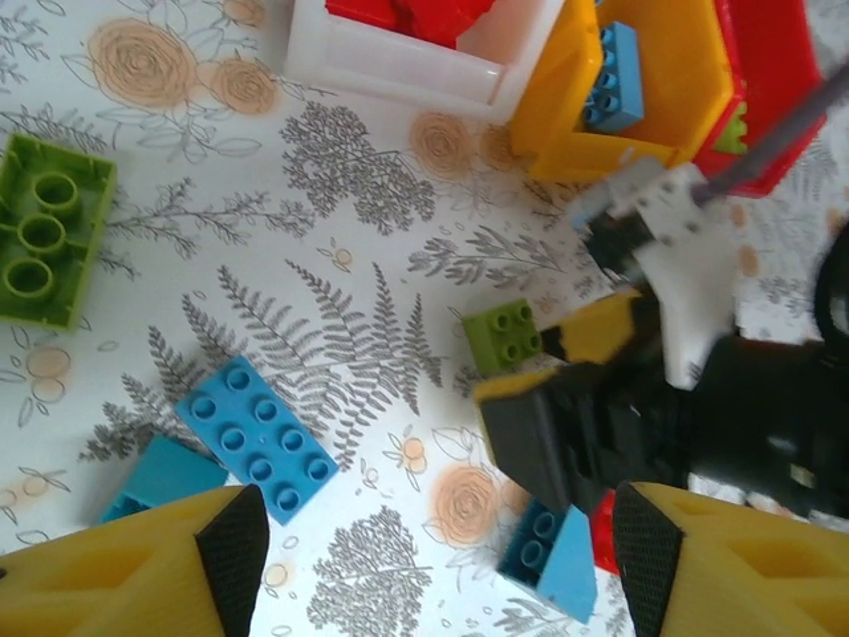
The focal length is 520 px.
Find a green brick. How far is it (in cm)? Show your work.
Location: (57, 191)
Endpoints: (17, 322), (66, 148)
Size in pixels = √((66 − 17)² + (322 − 148)²) = 181 px
True size ≈ 6.3 cm
Distance from the camera = focal length × true size / size in pixels = 520 × 6.3 / 181 = 18.1 cm
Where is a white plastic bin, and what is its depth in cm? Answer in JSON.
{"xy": [475, 80], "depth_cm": 25.7}
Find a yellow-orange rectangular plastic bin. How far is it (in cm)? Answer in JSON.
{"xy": [687, 80], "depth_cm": 31.5}
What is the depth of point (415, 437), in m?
0.256
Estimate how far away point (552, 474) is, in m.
0.206
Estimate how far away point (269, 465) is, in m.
0.200
